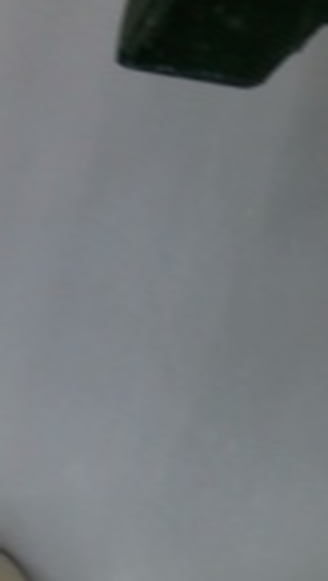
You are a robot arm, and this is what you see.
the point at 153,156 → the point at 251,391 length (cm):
6
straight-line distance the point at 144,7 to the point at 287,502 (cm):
9
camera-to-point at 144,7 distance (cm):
9
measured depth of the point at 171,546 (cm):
14
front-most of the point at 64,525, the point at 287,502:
point at 287,502
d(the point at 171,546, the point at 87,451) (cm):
3
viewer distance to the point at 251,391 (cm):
14
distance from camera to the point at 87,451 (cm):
15
